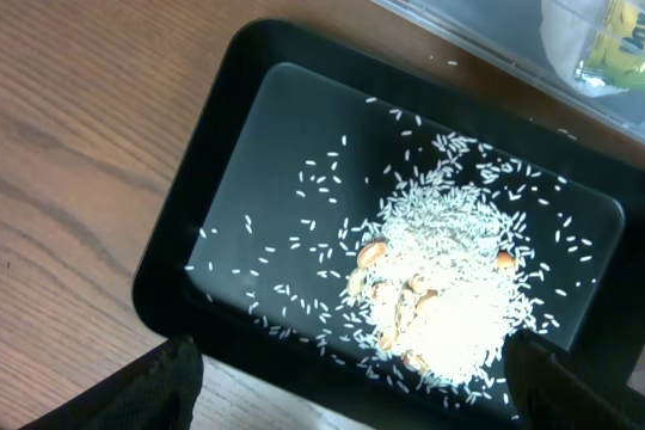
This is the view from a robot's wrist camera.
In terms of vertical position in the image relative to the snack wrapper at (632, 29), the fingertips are further down.
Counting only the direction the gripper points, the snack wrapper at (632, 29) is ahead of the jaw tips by 15.5 cm.
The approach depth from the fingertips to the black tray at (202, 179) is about 15.3 cm.
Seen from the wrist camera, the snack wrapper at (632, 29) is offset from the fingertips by 15.1 cm right.
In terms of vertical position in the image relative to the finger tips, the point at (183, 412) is further down.
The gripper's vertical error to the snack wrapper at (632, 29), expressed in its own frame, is 7.2 cm up.
